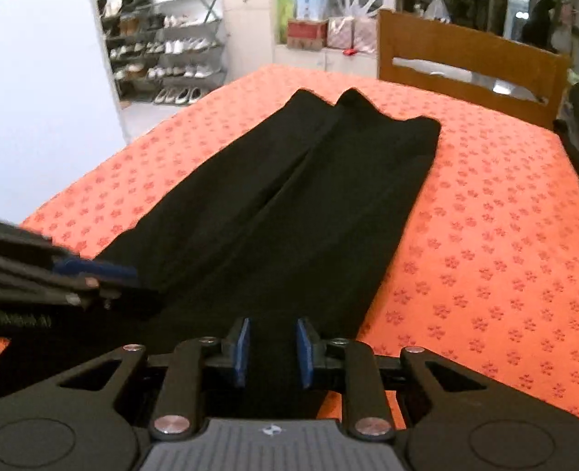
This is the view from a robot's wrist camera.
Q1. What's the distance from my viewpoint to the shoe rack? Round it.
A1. 2.24 metres

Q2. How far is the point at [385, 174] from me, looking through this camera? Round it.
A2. 0.31 metres

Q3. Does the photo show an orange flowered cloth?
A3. yes

